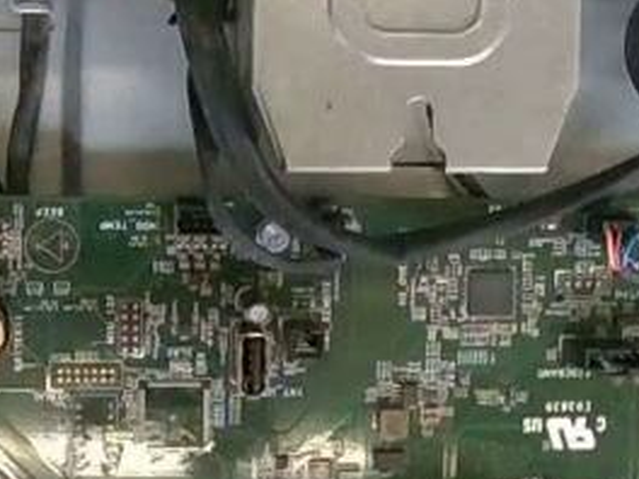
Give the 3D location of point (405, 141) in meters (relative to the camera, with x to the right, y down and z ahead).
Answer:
(0.012, -0.014, 0.143)

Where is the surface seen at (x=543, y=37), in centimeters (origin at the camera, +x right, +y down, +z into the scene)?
(3.2, -3.0, 14.4)

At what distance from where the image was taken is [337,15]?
0.453 feet

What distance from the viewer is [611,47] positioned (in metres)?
0.249

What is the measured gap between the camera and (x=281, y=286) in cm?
22.5

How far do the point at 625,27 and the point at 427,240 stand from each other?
0.266 ft

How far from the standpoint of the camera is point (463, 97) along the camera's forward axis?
0.143m

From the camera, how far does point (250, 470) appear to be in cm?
22.8

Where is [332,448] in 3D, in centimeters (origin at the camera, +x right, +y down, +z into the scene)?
(0.2, 4.9, 23.2)

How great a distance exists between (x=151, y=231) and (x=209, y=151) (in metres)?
0.059

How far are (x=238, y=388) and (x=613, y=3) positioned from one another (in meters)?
0.133

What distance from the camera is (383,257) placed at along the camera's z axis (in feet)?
0.675

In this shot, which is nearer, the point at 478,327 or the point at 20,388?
the point at 20,388

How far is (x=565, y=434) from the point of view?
0.797 ft

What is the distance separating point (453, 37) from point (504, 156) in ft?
0.062

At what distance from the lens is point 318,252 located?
22.2cm

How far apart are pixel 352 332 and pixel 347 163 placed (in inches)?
3.73

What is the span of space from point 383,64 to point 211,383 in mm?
108

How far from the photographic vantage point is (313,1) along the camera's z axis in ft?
0.449
